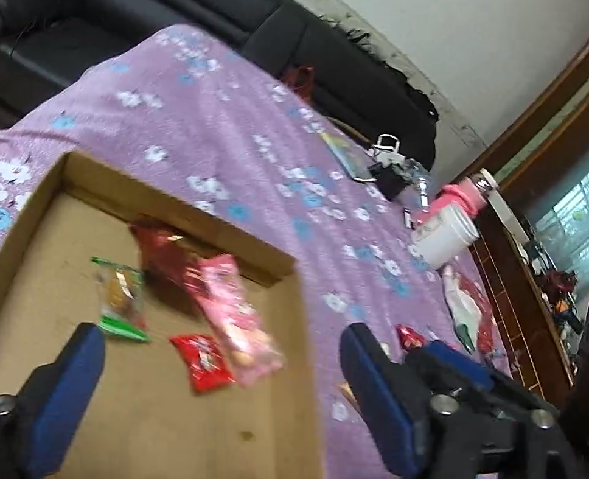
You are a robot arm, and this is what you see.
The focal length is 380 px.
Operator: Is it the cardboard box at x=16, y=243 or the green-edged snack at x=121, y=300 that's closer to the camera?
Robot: Should be the cardboard box.
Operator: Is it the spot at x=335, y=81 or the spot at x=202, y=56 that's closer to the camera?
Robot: Should be the spot at x=202, y=56.
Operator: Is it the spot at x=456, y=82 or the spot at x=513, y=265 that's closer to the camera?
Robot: Should be the spot at x=513, y=265.
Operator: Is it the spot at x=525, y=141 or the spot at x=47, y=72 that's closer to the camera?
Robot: Should be the spot at x=47, y=72.
